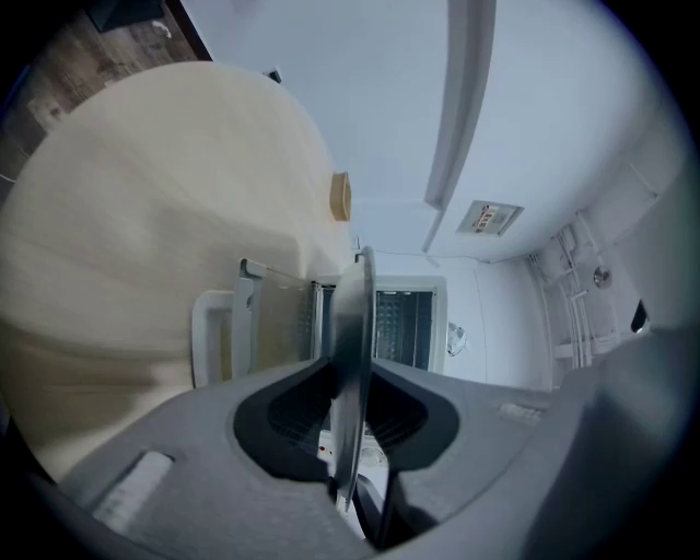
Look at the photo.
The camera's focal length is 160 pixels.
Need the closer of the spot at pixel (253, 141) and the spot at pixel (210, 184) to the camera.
The spot at pixel (210, 184)
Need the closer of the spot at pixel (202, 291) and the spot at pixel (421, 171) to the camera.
The spot at pixel (202, 291)
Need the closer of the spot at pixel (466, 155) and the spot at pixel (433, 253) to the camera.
The spot at pixel (466, 155)
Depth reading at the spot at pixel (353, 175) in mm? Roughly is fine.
1188 mm
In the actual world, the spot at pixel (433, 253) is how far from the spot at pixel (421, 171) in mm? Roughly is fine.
1000 mm
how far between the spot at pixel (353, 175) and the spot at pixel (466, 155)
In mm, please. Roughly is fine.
817 mm
